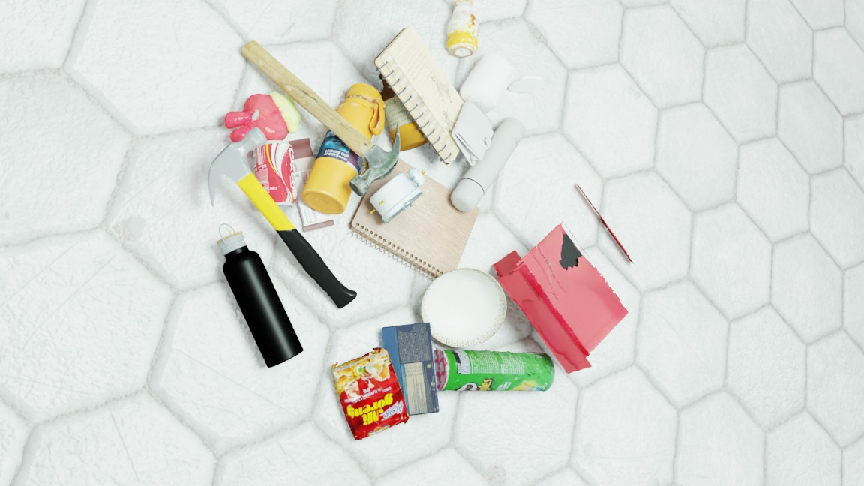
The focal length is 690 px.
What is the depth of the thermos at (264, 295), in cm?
106.6
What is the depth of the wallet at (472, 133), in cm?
126.4
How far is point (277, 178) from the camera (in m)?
1.083
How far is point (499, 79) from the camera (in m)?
1.300
